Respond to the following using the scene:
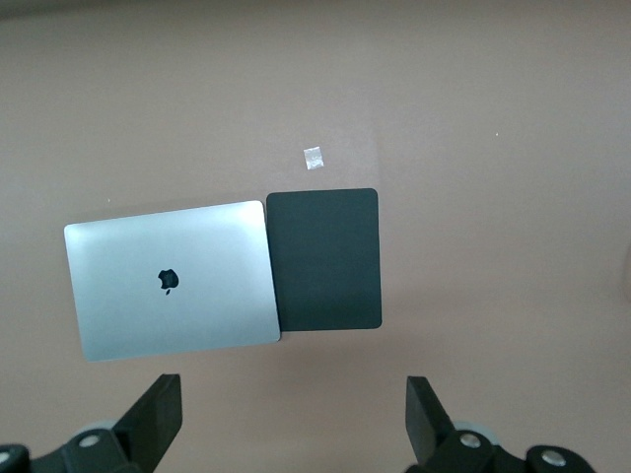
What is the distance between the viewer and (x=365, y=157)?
0.552 metres

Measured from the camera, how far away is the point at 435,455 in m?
0.099

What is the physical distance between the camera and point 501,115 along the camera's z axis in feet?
1.773

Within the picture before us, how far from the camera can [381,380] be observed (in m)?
0.575

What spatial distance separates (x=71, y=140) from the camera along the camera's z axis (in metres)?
0.567

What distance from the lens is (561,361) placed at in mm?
563

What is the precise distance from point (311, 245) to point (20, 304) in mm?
462

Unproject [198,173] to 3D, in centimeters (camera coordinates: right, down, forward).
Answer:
(-17.7, -9.9, 56.3)

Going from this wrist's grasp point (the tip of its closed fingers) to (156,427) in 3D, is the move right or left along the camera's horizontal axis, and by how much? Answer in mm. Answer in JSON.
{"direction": "left", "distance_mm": 45}

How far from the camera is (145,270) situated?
22.05 inches

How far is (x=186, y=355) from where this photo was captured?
0.581 m

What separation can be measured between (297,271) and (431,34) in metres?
0.388

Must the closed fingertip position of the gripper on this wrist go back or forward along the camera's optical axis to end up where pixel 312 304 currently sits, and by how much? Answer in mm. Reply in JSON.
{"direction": "forward", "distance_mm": 404}

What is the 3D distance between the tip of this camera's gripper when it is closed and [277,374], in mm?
442

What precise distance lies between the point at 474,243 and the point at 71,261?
0.597 m

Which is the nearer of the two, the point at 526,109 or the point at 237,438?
the point at 526,109

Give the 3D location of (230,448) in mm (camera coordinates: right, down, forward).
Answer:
(-138, 324, 590)

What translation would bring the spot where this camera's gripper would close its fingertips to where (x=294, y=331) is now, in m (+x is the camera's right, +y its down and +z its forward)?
(-0.026, 0.074, 0.409)

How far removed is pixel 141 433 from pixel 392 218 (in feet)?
1.566

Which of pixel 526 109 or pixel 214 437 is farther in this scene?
pixel 214 437

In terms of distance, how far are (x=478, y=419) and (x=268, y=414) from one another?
0.319 meters

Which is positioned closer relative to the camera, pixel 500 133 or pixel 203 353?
pixel 500 133

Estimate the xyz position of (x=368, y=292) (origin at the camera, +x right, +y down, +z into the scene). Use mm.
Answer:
(73, 76, 565)

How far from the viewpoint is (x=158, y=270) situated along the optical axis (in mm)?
559

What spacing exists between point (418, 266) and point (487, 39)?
1.098 feet
